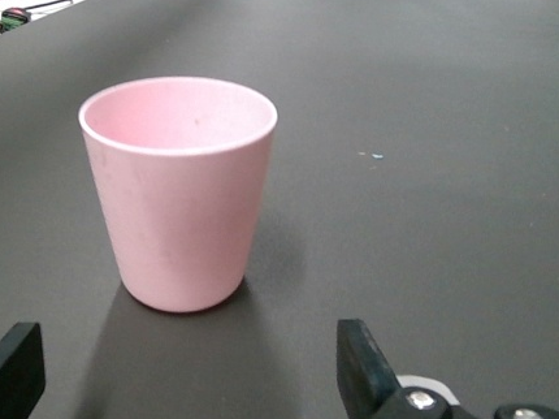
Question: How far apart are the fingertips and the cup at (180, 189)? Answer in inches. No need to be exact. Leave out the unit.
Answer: 2

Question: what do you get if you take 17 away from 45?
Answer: 45 minus 17 is 28.

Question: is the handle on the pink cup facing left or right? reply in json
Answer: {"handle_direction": null, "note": "the pink cup has no handle"}

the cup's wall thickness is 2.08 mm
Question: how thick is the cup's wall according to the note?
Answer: the cup's wall is 2.08 mm thick.

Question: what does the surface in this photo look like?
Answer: it's a plain, dark grey, mostly flat surface with a few tiny specks on it.

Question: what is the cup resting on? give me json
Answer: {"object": "cup", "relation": "on", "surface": "dark grey surface"}

